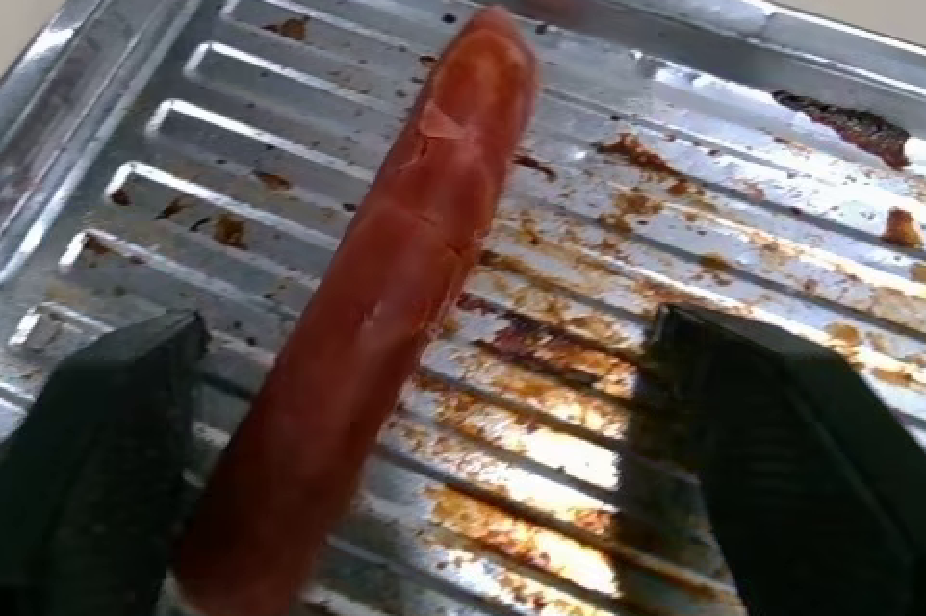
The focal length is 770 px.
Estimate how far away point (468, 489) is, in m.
0.101
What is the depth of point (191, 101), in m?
0.135
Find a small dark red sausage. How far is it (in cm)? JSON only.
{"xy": [376, 314], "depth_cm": 9.5}
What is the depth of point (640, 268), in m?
0.118
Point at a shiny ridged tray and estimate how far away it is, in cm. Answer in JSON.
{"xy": [797, 174], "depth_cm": 12.4}
